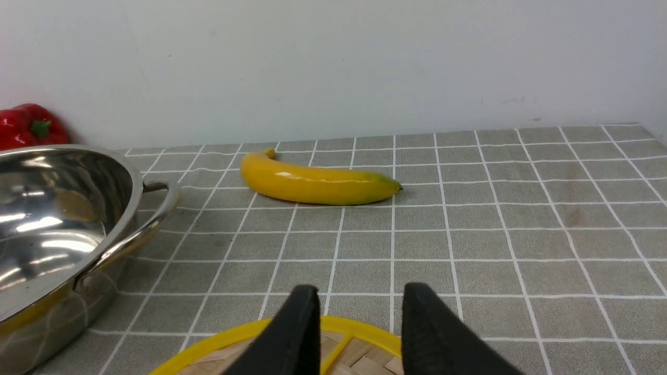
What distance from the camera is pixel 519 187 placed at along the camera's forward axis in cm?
44.3

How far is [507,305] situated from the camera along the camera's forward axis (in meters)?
0.32

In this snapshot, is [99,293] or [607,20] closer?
[99,293]

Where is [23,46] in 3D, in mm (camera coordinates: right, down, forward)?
(-370, -174, 546)

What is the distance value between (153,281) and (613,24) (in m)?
0.50

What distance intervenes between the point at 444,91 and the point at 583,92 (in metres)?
0.15

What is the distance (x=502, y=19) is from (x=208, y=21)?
1.015 feet

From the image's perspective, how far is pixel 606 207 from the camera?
0.40 m

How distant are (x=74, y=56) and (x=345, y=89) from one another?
12.43 inches

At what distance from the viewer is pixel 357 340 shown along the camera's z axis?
0.970ft

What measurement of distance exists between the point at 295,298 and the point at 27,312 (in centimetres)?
26.2

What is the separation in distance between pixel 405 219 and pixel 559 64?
9.93 inches

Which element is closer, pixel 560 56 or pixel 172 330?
pixel 172 330

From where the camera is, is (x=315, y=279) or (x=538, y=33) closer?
(x=315, y=279)

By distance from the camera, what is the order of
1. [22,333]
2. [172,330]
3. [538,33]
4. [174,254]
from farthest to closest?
[538,33], [174,254], [172,330], [22,333]

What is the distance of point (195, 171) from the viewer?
1.788 ft

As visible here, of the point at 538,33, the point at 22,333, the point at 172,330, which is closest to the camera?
the point at 22,333

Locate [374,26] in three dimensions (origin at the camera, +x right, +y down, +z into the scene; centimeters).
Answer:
(3.3, -17.9, 49.9)

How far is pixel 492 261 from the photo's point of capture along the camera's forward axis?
36.2 cm

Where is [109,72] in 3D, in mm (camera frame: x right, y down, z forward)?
(-274, -145, 557)

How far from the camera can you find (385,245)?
393 millimetres

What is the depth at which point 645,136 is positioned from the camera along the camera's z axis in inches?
19.63

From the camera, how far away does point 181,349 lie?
1.079 ft
